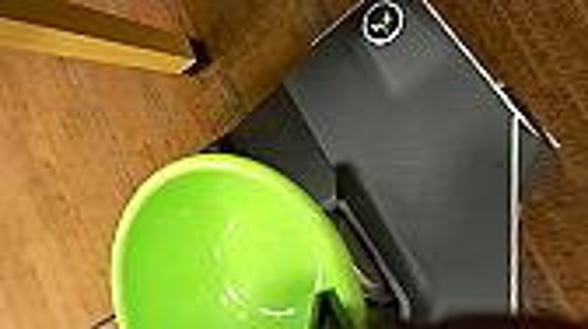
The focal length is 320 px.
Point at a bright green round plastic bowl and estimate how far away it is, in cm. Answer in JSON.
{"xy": [229, 250], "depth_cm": 16.6}
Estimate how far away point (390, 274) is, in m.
0.393
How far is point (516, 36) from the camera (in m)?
0.565
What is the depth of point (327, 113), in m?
0.471
